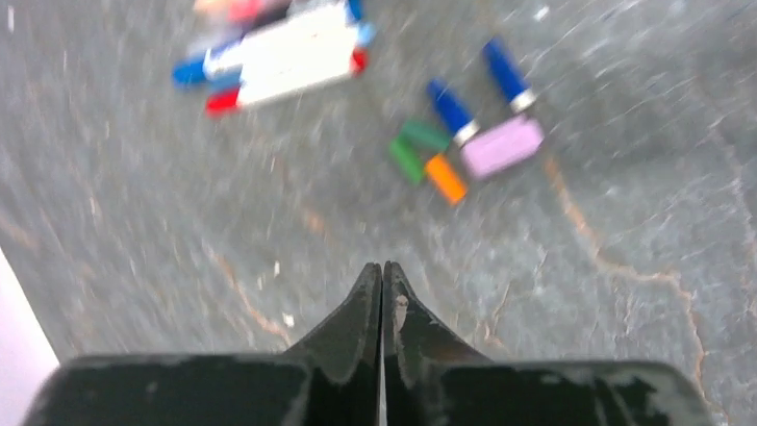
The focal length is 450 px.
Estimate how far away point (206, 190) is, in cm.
35.2
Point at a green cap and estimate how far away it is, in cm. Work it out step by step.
Position in the image: (402, 151)
Endpoints: (394, 140), (421, 179)
Size in the image = √((421 − 394)² + (179 − 140)²) = 47 px
Real size ≈ 3.0 cm
Distance from the camera = focal length × real size ÷ size in the image = 450 × 3.0 ÷ 47 = 28.7 cm
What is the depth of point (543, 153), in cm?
26.6
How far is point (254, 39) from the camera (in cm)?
28.1
